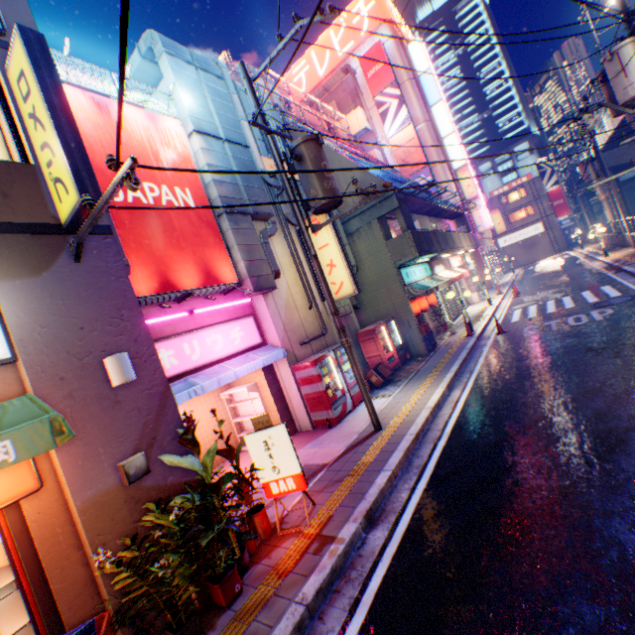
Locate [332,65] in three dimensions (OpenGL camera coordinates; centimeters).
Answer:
(172, 2817, -3556)

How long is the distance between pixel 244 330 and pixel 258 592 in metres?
6.42

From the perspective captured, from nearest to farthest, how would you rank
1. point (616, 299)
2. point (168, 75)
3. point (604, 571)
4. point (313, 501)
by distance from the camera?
point (604, 571) → point (313, 501) → point (168, 75) → point (616, 299)

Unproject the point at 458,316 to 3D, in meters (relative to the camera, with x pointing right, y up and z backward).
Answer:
(9.72, 0.10, -21.83)

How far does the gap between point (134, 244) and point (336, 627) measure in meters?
7.57

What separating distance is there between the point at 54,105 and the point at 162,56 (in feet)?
22.9

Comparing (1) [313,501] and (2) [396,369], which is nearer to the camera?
(1) [313,501]

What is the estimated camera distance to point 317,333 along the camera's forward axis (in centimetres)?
1155

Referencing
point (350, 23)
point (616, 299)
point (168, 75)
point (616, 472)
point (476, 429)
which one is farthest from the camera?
point (350, 23)

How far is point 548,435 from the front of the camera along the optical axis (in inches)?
223

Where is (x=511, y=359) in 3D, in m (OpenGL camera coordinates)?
(6.21, -1.35, -10.17)

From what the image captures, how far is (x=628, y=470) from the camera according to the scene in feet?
14.0

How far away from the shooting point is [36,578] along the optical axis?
12.3ft

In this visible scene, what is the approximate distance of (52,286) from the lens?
439 cm

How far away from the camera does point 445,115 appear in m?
32.0

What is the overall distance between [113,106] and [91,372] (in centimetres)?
696

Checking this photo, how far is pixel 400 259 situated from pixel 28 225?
41.2 ft

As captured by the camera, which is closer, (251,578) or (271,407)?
(251,578)

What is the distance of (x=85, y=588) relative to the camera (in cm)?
398

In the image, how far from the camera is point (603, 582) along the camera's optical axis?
3.08 metres

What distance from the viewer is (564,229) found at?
47.6m

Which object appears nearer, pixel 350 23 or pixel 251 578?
pixel 251 578

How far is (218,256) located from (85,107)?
426 centimetres
